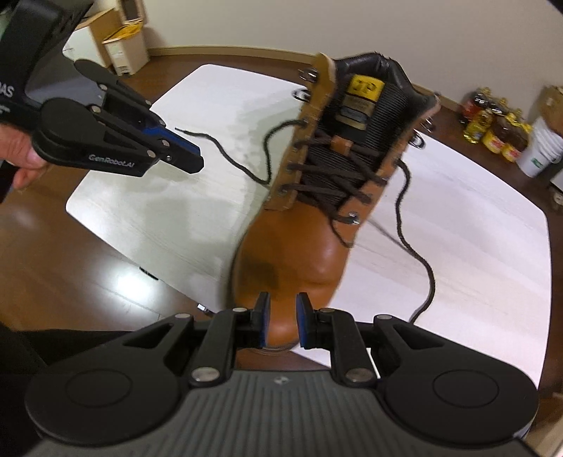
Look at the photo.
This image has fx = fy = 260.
For the surface at (275, 95) and the tan work boot at (291, 246), which is farther from the camera?
the surface at (275, 95)
Distance from the tan work boot at (291, 246) to the mat at (457, 246)?
approx. 22.5 centimeters
Which of the surface at (113, 213) and the surface at (371, 448) is the camera farther from?
the surface at (113, 213)
